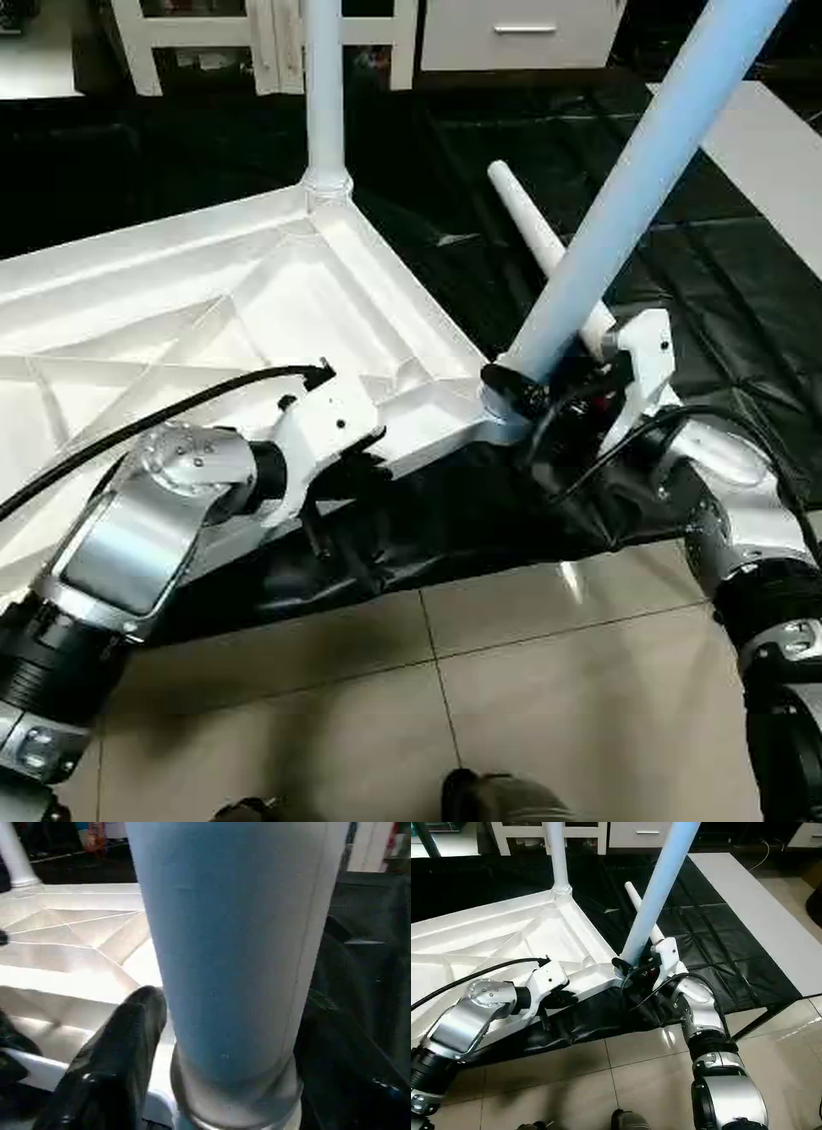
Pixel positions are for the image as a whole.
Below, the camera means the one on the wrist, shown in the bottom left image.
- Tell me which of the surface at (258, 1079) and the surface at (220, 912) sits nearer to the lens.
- The surface at (220, 912)
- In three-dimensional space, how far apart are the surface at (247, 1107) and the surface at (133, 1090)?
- 38mm
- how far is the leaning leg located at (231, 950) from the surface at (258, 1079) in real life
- 43mm
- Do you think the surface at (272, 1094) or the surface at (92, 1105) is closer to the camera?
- The surface at (92, 1105)
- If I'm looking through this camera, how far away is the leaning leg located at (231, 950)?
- 48mm
